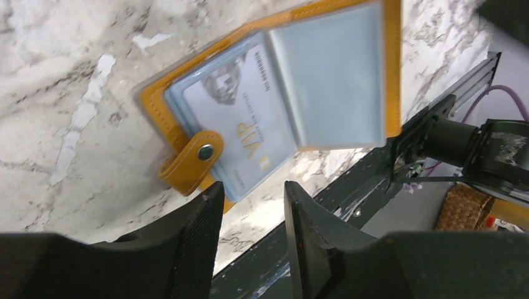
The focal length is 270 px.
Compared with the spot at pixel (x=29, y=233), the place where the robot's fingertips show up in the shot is higher.
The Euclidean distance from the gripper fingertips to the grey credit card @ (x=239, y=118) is 42 millimeters.
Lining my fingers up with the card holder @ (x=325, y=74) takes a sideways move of 44 millimeters right.
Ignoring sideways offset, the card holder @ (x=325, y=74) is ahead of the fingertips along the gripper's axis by 62 millimeters.
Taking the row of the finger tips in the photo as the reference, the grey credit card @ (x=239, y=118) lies above it.
